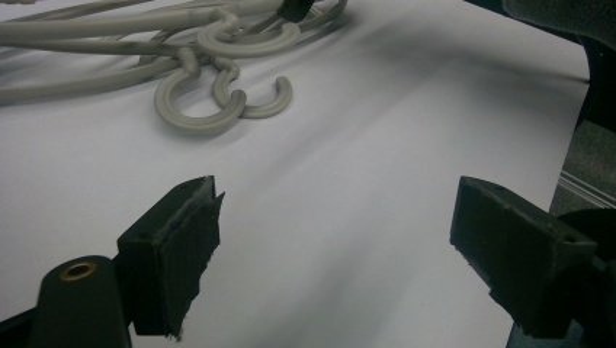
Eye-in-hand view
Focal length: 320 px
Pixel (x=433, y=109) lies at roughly 29 centimeters from the camera.
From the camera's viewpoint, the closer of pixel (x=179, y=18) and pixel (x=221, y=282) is pixel (x=221, y=282).
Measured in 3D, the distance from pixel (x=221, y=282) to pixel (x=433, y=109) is 23 centimeters.
